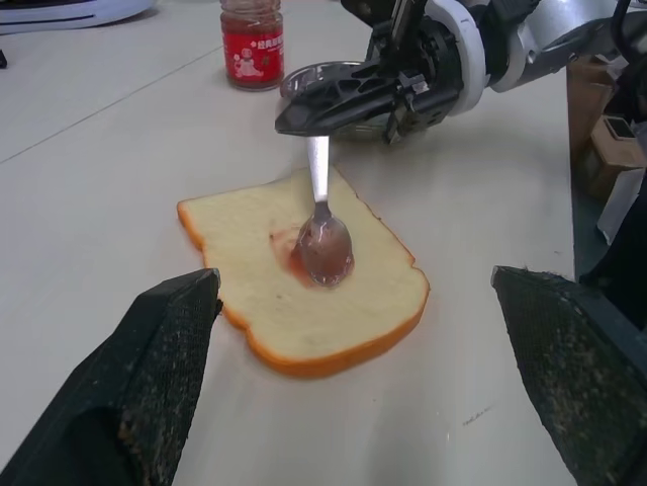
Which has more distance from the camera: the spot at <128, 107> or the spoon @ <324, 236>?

The spot at <128, 107>

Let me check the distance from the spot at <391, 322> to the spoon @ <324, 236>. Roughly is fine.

2in

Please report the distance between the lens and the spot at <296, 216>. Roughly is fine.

9in

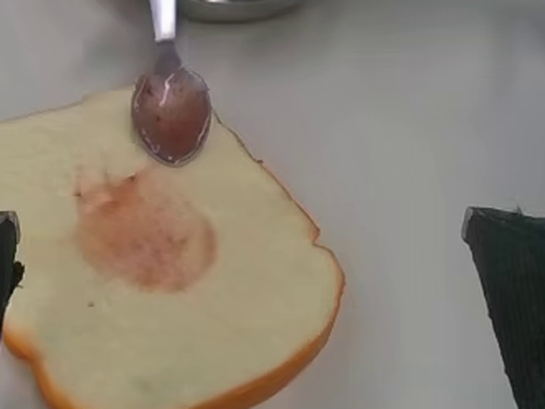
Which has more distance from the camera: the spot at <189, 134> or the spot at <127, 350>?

The spot at <189, 134>

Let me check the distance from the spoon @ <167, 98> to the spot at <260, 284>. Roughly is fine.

3in

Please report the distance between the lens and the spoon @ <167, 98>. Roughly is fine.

9in

